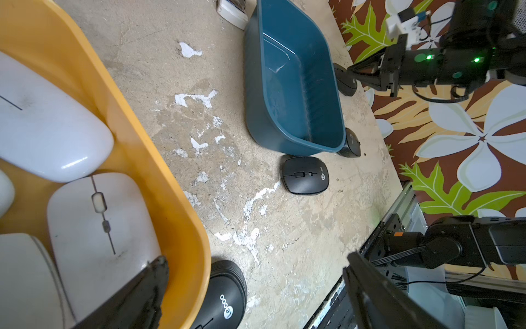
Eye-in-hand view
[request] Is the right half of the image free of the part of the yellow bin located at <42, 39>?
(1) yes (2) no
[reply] (1) yes
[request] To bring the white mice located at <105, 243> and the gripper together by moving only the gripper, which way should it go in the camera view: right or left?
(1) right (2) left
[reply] (2) left
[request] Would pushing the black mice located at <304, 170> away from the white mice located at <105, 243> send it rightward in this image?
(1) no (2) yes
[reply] (2) yes
